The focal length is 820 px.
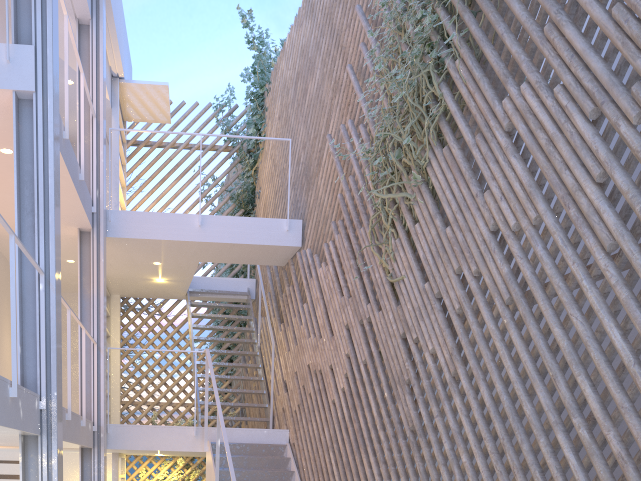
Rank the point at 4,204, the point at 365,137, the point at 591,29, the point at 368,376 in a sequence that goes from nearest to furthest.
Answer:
the point at 591,29 < the point at 368,376 < the point at 365,137 < the point at 4,204

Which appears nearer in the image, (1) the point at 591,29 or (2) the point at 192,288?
(1) the point at 591,29

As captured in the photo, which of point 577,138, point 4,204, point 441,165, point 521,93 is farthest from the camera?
point 4,204

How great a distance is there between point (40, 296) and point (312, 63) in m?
3.06

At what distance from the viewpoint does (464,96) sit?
11.1 ft

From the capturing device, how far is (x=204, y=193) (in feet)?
25.6

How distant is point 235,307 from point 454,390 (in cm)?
432

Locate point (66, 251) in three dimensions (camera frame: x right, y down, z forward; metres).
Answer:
(-1.73, 0.05, 6.01)

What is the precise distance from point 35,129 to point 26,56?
0.26 meters

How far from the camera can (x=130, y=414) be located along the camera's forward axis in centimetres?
724

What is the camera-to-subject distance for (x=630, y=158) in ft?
7.89

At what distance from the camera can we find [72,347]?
23.5ft

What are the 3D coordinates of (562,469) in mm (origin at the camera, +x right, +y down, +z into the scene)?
(685, 599, 2313)

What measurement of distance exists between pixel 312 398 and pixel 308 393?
0.14 metres

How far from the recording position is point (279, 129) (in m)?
6.98

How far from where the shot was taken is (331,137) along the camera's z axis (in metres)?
5.25

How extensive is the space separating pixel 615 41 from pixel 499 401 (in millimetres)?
1027

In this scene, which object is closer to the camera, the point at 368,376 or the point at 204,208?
the point at 368,376

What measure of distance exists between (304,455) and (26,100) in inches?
97.6

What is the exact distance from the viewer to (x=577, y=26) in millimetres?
2726

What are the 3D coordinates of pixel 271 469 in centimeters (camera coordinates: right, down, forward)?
(-30, 136, 524)

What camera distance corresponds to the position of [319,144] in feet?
18.7

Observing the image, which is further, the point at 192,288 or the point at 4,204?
the point at 192,288
